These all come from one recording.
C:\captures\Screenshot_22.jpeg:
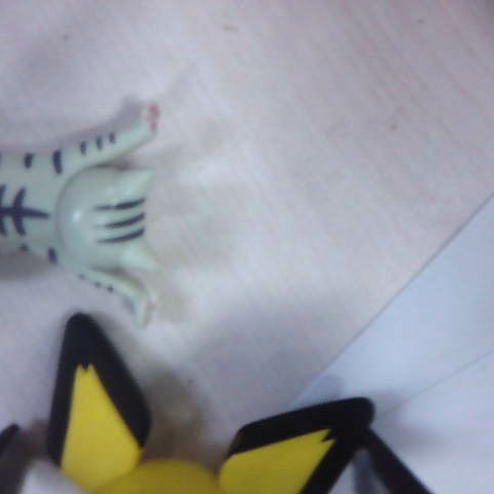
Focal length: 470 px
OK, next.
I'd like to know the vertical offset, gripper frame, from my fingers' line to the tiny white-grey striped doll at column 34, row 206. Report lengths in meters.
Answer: up 0.043
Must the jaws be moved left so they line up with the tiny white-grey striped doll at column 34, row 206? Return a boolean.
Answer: True
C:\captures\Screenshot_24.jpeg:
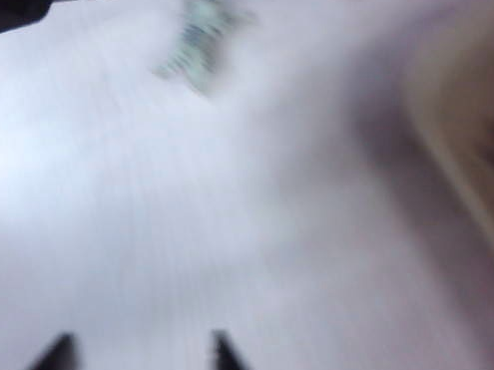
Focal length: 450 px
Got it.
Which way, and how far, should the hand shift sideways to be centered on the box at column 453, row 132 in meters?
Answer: right 0.131
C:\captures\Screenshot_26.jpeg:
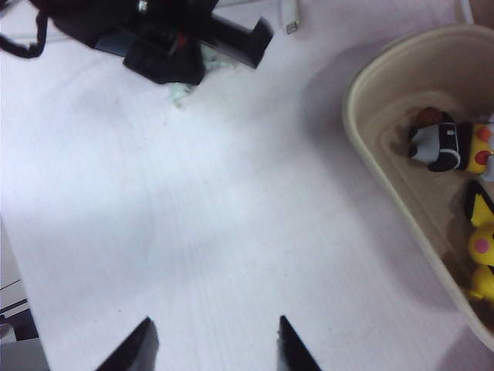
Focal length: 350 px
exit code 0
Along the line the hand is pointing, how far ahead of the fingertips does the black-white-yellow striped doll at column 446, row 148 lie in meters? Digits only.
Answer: 0.134
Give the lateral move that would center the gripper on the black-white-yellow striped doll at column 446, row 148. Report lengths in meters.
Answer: right 0.124
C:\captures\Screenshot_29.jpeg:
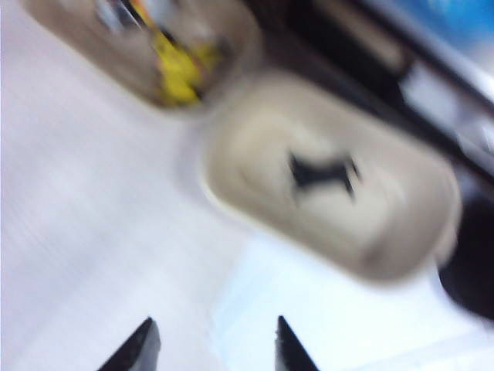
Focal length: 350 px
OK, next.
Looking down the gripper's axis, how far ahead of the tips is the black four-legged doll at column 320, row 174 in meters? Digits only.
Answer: 0.192
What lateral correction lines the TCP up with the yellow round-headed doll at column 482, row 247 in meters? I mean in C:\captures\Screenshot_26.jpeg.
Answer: right 0.141
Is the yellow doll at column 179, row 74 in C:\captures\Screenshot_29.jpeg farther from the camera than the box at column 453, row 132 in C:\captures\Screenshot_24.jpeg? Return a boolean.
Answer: True
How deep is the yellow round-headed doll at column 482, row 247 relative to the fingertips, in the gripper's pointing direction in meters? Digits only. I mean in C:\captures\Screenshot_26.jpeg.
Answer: 0.096
